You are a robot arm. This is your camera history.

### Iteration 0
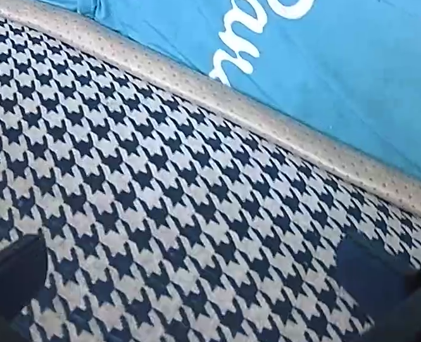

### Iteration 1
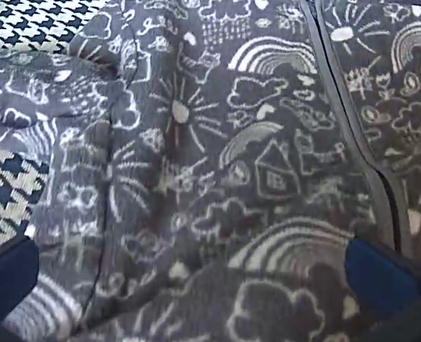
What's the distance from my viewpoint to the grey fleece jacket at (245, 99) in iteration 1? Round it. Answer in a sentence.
The z-distance from the camera to the grey fleece jacket at (245, 99) in iteration 1 is 0.31 meters.
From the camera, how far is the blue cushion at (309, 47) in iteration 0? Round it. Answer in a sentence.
As far as I can tell, the blue cushion at (309, 47) in iteration 0 is 0.38 meters from the camera.

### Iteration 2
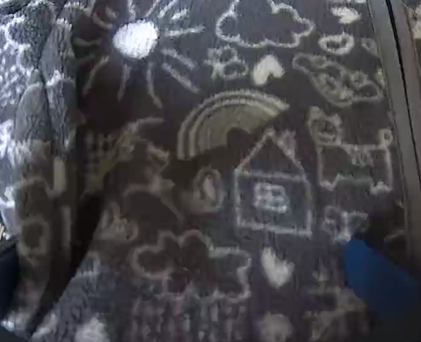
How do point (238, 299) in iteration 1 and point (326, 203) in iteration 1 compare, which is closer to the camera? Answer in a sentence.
Between point (238, 299) in iteration 1 and point (326, 203) in iteration 1, the one closer to the camera is point (238, 299) in iteration 1.

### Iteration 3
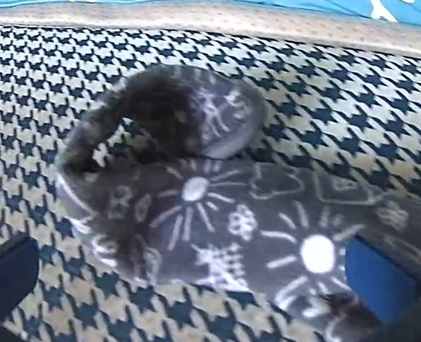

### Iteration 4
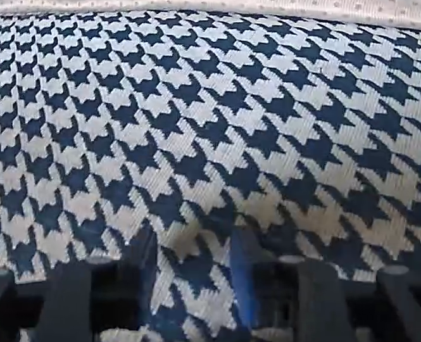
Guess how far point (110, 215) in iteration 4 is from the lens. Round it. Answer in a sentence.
The range from the camera to point (110, 215) in iteration 4 is 0.20 meters.
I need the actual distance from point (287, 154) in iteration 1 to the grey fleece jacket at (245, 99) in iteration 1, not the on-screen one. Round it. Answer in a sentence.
Point (287, 154) in iteration 1 and the grey fleece jacket at (245, 99) in iteration 1 are 0.06 meters apart.
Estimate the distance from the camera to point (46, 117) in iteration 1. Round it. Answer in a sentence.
Measured from the camera, point (46, 117) in iteration 1 is 0.27 meters away.
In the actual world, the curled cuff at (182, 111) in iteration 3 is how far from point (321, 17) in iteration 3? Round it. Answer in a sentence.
From the curled cuff at (182, 111) in iteration 3 to point (321, 17) in iteration 3 it is 0.17 meters.
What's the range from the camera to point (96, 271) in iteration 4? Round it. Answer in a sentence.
Point (96, 271) in iteration 4 has a depth from the camera of 0.10 meters.
